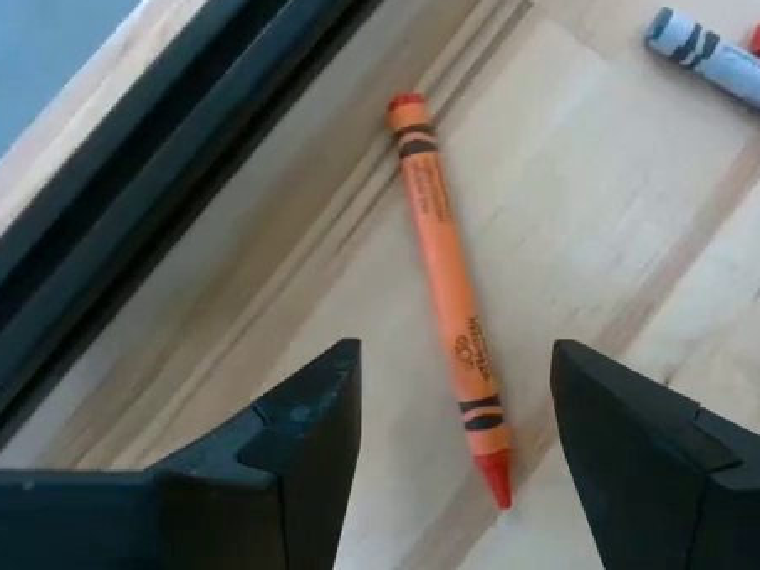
Prompt: How far apart are the fingertips and the black frame rail seen at (94, 218)?
Response: 7.6 cm

Prompt: Are you pointing at the orange crayon seen at (448, 304) closely enough that the miss is under 2.4 cm? Return a boolean.
Response: True

Prompt: How far forward of the tool tip is the orange crayon seen at (448, 304), along the tool axis?
Response: 0.9 cm

